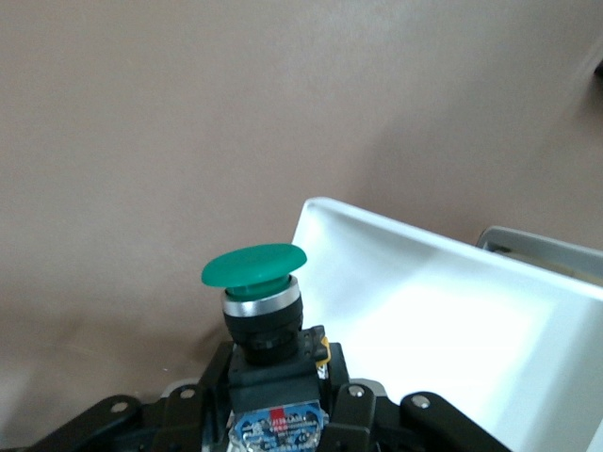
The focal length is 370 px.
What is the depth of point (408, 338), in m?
0.236
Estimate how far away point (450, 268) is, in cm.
22.1
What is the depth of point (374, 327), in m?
0.241
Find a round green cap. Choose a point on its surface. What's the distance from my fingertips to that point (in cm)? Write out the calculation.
Where the fingertips would meet: pixel (279, 360), depth ≈ 16.4 cm
Round green cap: pixel (254, 272), depth ≈ 13.2 cm
Forward = object depth - fingertip depth = 13.2 - 16.4 = -3.2 cm
Right of the fingertips ≈ -0.7 cm
Down from the fingertips ≈ -4.3 cm
Total distance = sqrt(forward^2 + right^2 + down^2) = sqrt((-3.2)^2 + (-0.7)^2 + (-4.3)^2) = 5.4 cm
